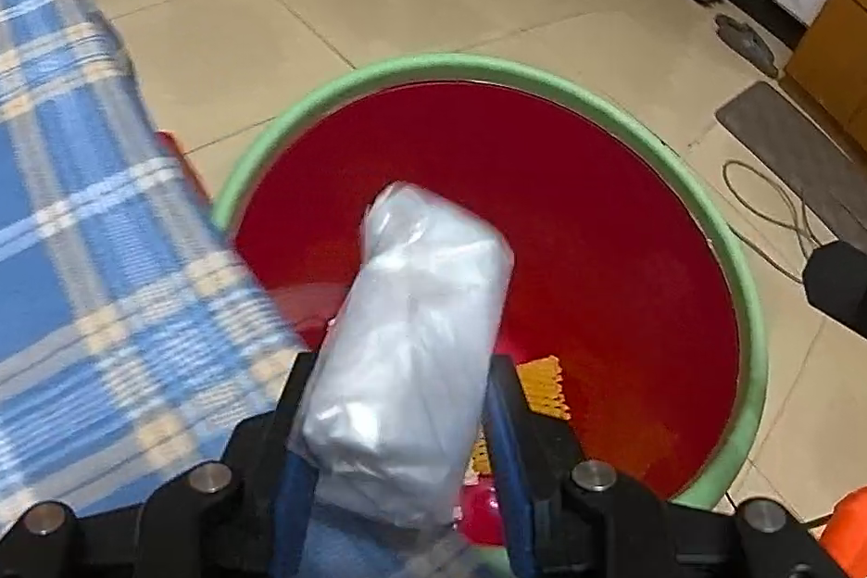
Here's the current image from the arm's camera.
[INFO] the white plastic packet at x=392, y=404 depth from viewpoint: 9.5 cm
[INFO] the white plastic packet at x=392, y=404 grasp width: 3.1 cm
